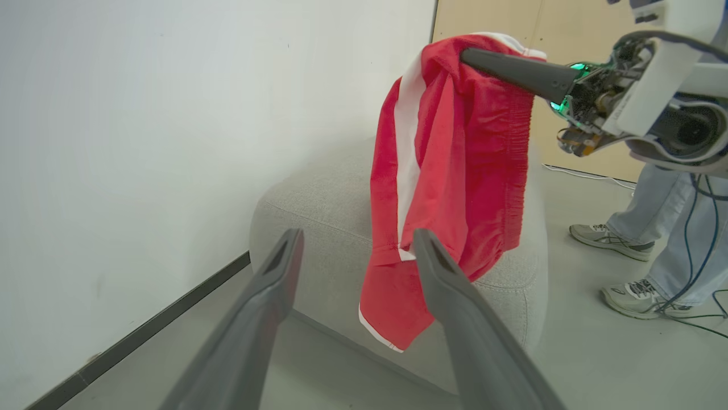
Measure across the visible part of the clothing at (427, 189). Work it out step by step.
Real span ≈ 13.2 cm
Opposite edges: (370, 181), (523, 203)
Span in pixels = √((523 − 370)² + (203 − 181)²) = 155 px
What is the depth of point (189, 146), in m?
0.57
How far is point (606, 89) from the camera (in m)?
0.17
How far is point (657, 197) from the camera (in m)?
0.78
